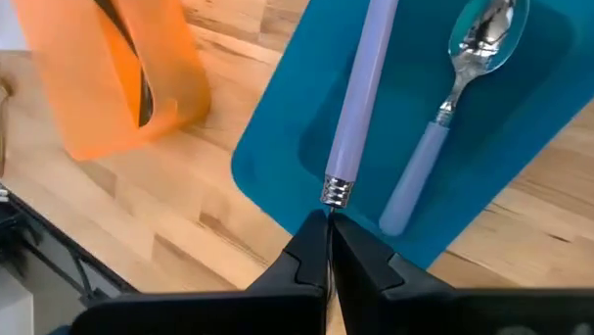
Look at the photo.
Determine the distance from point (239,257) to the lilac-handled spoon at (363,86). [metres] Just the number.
0.246
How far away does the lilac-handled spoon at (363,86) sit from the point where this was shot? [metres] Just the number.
0.102
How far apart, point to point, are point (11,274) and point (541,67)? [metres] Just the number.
3.296
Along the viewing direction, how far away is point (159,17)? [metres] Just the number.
0.267
